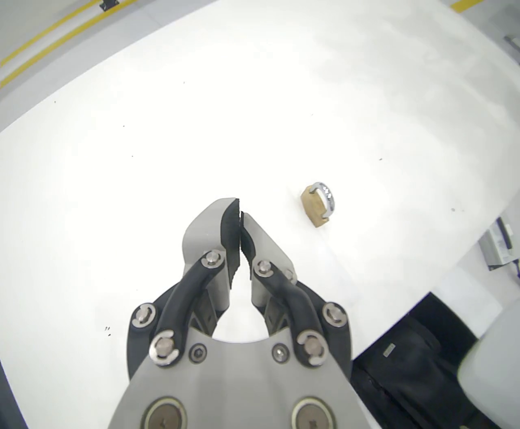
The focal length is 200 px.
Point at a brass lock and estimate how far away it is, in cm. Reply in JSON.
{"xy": [314, 209], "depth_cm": 21.5}
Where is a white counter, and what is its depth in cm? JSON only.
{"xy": [204, 101], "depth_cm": 29.2}
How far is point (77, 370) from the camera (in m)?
0.205
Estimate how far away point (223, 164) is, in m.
0.263
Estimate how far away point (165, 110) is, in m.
0.292
